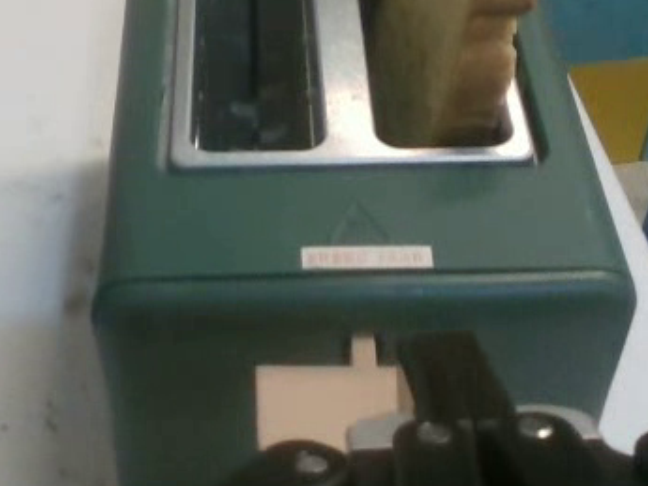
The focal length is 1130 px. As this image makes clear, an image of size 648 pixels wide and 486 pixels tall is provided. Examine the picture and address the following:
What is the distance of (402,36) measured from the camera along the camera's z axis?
1.118 feet

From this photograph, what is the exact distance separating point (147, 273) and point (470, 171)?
8.6 centimetres

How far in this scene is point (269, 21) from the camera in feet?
1.353

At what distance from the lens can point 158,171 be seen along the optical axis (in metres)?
0.290

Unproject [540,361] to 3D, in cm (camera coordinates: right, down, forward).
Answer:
(5.2, 2.9, 28.4)

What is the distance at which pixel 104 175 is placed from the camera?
0.516 meters

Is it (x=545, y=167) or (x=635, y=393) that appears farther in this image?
(x=635, y=393)

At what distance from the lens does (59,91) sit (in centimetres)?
55.4

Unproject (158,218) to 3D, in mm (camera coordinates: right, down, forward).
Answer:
(-41, -6, 279)

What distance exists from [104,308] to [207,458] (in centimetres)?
6.2

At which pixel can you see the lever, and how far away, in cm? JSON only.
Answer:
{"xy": [322, 406], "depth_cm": 26.3}

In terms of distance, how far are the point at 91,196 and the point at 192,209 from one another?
237 mm

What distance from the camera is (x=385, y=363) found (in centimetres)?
27.4

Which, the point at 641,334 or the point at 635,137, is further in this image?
the point at 635,137

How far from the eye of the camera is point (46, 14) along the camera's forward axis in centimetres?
59.5

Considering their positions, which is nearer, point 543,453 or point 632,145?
point 543,453

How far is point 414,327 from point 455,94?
69 mm

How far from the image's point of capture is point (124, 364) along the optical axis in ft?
0.910
